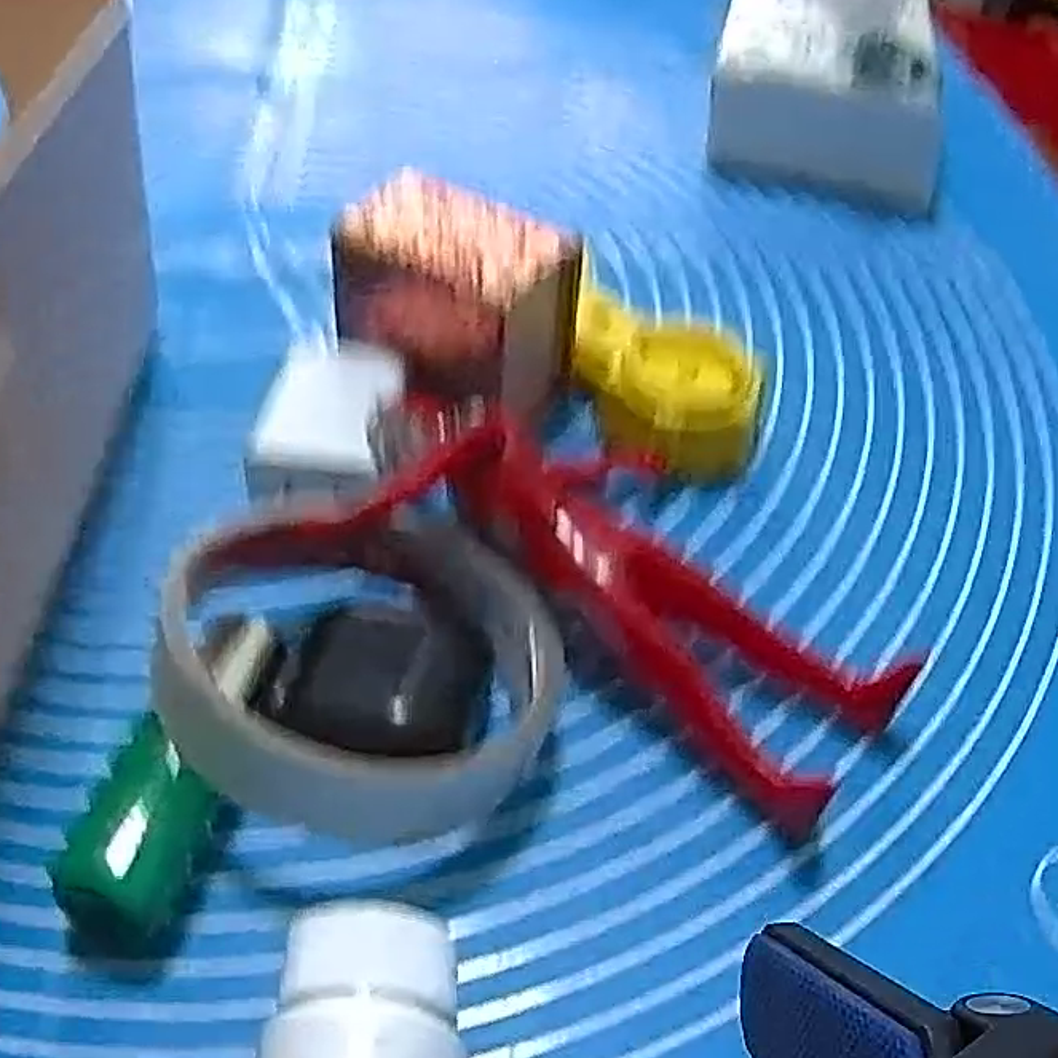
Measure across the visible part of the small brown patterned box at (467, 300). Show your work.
True span ≈ 6.8 cm
Endpoints: (332, 249), (568, 338)
Span in the image = √((568 − 332)² + (338 − 249)²) = 252 px
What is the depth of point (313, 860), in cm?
24.9
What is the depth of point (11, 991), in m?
0.230
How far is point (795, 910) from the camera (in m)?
0.236
